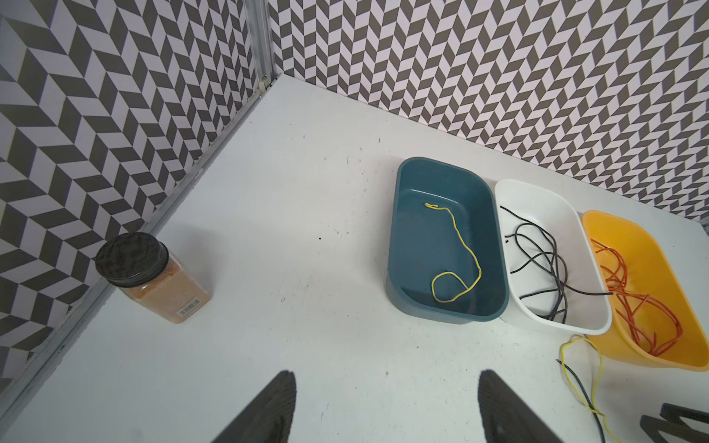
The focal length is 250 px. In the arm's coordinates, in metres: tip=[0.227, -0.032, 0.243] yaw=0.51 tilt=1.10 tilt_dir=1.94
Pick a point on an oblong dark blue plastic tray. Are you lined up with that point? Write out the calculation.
Oblong dark blue plastic tray: at (410, 237)
Where the gripper would land if lowered vertically: (324, 412)
Offset right in the picture: about 0.116 m
Offset up in the picture: about 0.231 m
Picture right, in the arm's axes = (cos(yaw), sin(yaw)) = (cos(0.51), sin(0.51)) = (0.873, 0.488)
Picture up, in the arm's axes = (-sin(yaw), cos(yaw)) = (-0.488, 0.873)
Move = offset right * picture right + offset up * picture up = 0.116 * (0.873, 0.488) + 0.231 * (-0.488, 0.873) = (-0.011, 0.258) m
Goal = tip + move = (0.227, -0.032) + (-0.011, 0.258) = (0.216, 0.226) m
Length of the move = sqrt((-0.011)^2 + 0.258^2) = 0.258 m
Lined up (within 0.02 m)? 0.258 >= 0.02, so no
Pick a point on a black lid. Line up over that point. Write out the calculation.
Black lid: at (133, 257)
Where the gripper would land if lowered vertically: (324, 412)
Offset right in the picture: about -0.181 m
Offset up in the picture: about 0.099 m
Picture right, in the arm's axes = (cos(yaw), sin(yaw)) = (cos(0.51), sin(0.51)) = (0.873, 0.488)
Picture up, in the arm's axes = (-sin(yaw), cos(yaw)) = (-0.488, 0.873)
Move = offset right * picture right + offset up * picture up = -0.181 * (0.873, 0.488) + 0.099 * (-0.488, 0.873) = (-0.206, -0.002) m
Goal = tip + move = (0.227, -0.032) + (-0.206, -0.002) = (0.021, -0.034) m
Length of the move = sqrt((-0.206)^2 + (-0.002)^2) = 0.206 m
Lined up before the move (within 0.02 m)? 0.206 >= 0.02, so no
